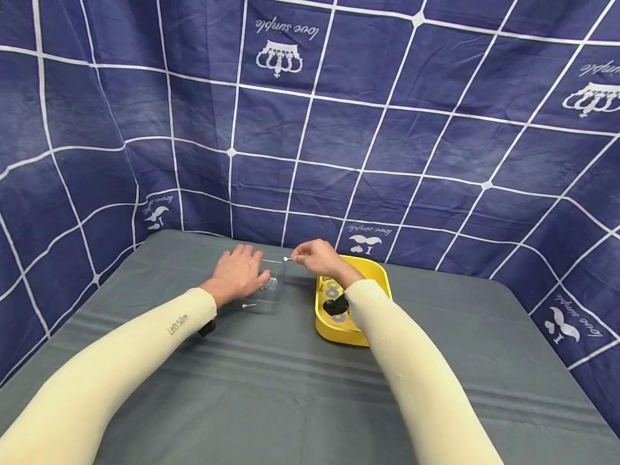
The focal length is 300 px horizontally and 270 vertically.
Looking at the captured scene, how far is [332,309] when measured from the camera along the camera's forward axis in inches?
20.61

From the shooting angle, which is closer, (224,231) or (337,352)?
(337,352)

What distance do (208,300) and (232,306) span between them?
0.200 meters

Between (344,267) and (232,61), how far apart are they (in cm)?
48.1

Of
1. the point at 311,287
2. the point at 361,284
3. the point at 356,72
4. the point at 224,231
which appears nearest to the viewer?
the point at 361,284

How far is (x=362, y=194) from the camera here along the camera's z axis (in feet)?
2.415

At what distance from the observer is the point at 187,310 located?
1.357 feet

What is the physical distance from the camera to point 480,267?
835 mm

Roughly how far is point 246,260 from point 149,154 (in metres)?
0.379

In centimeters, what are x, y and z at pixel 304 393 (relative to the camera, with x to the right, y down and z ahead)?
(-0.9, 29.9, 49.8)

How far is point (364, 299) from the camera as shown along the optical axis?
1.489 ft

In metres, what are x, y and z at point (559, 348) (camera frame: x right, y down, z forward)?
(0.532, 0.276, 0.654)

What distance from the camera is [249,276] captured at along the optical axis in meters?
0.552

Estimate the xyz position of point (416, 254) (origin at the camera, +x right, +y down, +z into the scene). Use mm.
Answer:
(302, 69, 854)

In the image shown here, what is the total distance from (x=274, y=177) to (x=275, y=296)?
314 millimetres

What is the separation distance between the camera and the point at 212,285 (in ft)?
1.637

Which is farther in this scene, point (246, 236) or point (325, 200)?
point (246, 236)

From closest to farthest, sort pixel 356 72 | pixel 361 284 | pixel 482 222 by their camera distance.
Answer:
pixel 361 284, pixel 356 72, pixel 482 222

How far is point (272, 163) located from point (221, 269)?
30.5 centimetres

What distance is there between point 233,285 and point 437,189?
544 mm

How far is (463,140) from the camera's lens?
66.9cm

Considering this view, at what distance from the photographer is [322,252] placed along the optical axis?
57.8 cm

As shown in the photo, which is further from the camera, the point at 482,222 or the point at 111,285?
the point at 482,222
